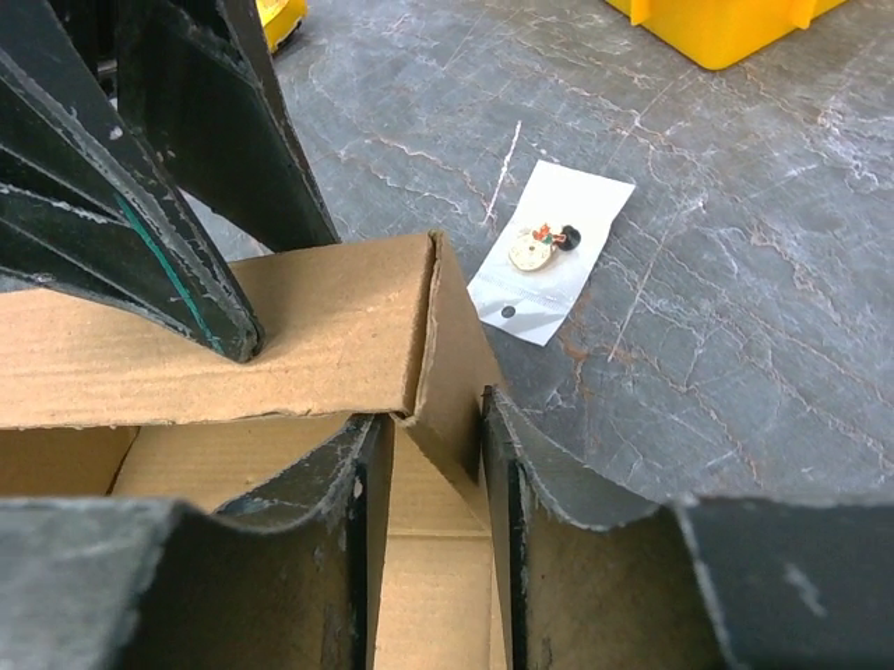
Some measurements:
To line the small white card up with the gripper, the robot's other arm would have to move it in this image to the left.
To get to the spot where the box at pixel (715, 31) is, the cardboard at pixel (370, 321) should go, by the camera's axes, 135 mm right, 130 mm up and 112 mm forward.
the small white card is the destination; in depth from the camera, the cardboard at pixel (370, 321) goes farther
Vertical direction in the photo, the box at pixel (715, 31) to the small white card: down.
